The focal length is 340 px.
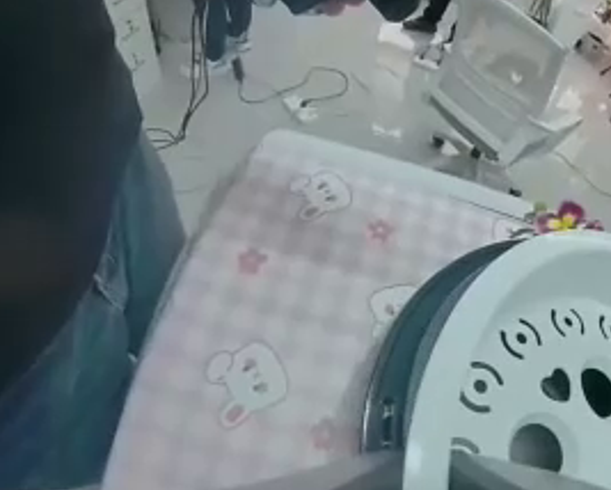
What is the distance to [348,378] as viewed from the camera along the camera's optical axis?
0.357 meters

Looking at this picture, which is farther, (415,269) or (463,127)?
(463,127)

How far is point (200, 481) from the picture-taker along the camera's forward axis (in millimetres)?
313

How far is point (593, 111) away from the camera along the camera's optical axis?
216.2cm

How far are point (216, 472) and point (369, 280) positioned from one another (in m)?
0.272

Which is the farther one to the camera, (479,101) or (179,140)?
(179,140)

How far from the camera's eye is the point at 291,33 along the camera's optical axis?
245.6cm

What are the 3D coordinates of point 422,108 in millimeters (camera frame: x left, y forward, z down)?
(-660, 1979, -848)

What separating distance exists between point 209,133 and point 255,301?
1625 millimetres

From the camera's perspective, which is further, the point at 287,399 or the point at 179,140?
the point at 179,140

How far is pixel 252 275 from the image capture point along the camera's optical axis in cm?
43.4

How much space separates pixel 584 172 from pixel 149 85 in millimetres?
2770

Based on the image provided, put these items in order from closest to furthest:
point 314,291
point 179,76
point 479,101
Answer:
point 314,291 → point 479,101 → point 179,76

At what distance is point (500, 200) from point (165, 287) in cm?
49.9

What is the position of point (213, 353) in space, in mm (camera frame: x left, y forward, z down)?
(104, 384, 115)

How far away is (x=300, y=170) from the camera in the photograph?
529 millimetres

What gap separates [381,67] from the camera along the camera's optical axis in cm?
223.0

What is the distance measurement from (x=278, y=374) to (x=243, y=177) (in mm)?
288

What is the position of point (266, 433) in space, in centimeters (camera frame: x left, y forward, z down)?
(4.9, 33.4, 18.7)

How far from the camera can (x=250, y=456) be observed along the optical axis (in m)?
0.323

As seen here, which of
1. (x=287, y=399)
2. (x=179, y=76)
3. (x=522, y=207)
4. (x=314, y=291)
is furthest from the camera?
(x=179, y=76)

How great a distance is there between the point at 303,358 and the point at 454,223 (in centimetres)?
28.2

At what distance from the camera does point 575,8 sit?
262.2 cm
